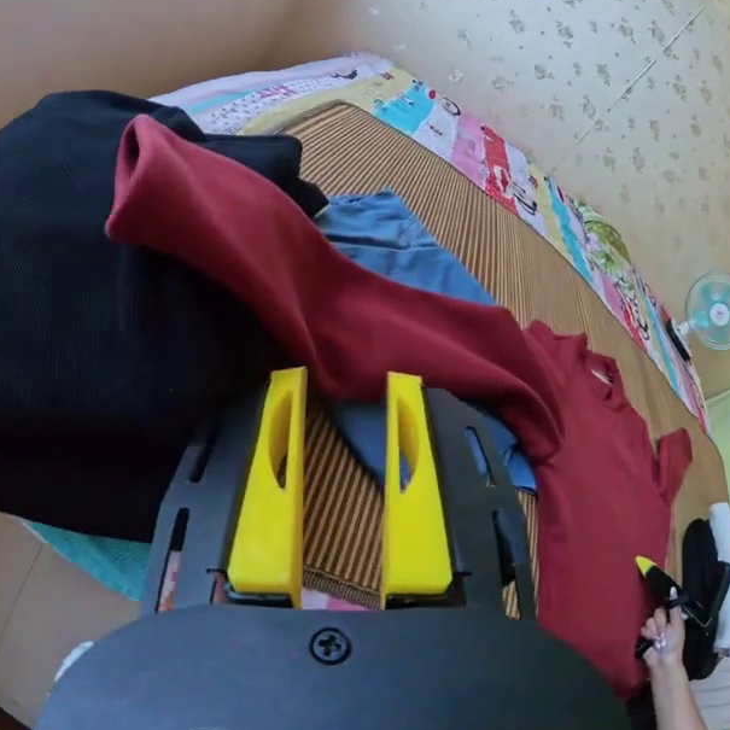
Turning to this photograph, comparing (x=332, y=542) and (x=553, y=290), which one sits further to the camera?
(x=553, y=290)

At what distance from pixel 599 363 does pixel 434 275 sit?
1.234 ft

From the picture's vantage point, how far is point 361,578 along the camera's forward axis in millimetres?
220

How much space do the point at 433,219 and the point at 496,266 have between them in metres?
0.132

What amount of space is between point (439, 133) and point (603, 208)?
909mm

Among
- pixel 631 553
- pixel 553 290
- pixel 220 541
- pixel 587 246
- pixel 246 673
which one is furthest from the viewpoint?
pixel 587 246

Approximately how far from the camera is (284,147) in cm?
29.4

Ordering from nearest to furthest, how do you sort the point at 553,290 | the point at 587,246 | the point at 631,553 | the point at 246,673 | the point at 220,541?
the point at 246,673, the point at 220,541, the point at 631,553, the point at 553,290, the point at 587,246

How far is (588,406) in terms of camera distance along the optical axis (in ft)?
1.472

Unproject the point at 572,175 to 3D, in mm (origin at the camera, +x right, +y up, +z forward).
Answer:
(865, 787, 1149)

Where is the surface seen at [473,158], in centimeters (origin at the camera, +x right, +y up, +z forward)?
(30.1, 56.3, 81.6)

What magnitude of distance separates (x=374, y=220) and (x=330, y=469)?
0.299m

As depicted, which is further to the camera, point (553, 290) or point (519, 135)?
point (519, 135)

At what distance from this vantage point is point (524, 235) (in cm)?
68.8

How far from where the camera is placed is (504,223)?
26.24 inches

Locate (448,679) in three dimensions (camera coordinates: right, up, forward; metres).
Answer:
(0.014, -0.049, 0.039)

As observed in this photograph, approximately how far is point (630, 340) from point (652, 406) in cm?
20.5

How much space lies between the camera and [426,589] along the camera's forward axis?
0.059m

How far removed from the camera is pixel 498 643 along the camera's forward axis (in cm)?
4.4

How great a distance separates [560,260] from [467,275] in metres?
0.494

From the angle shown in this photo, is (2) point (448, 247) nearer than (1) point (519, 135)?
Yes

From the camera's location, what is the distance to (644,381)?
74.1cm

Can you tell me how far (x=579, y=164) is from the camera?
1.108 meters
